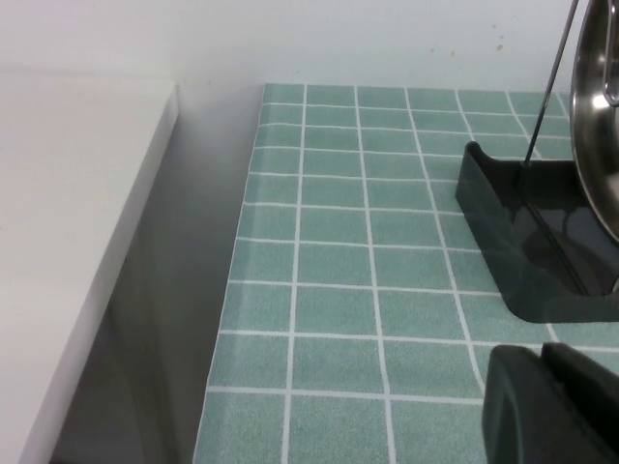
The depth of the white counter at [68, 213] is 42.5cm.
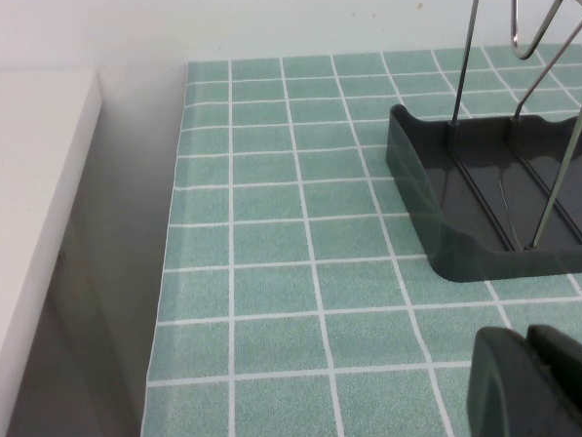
The depth of point [576, 75] is 58.4cm.
